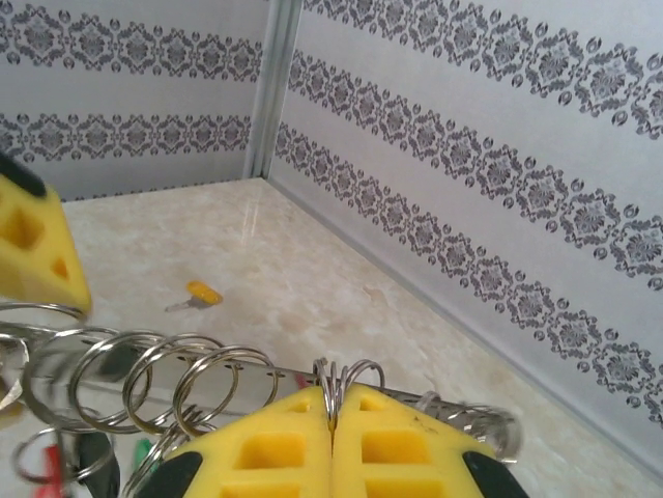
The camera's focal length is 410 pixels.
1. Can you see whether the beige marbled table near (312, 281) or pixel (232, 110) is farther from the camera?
Pixel (232, 110) is more distant.
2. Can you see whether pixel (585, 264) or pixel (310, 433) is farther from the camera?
That would be pixel (585, 264).
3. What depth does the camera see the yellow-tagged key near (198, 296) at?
Roughly 48.9 cm.
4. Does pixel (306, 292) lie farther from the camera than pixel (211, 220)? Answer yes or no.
No
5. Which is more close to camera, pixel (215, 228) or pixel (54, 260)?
Pixel (54, 260) sits closer.
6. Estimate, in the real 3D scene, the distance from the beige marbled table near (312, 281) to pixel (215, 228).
Roughly 17.5 cm.
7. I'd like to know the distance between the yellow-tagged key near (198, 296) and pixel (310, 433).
Somewhere around 44.8 cm.
